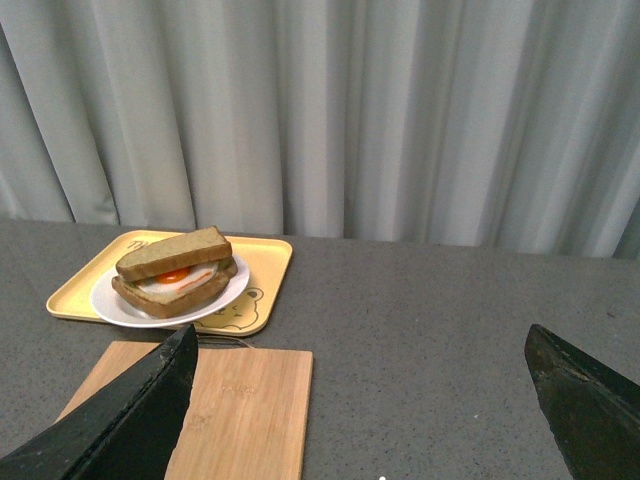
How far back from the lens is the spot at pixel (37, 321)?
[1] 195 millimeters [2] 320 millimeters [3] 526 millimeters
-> [3]
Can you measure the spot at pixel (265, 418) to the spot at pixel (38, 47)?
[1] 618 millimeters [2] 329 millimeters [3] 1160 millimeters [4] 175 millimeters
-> [1]
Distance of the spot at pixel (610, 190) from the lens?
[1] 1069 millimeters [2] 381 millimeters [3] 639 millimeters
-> [3]
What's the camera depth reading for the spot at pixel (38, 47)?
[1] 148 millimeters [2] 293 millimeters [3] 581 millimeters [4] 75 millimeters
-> [3]
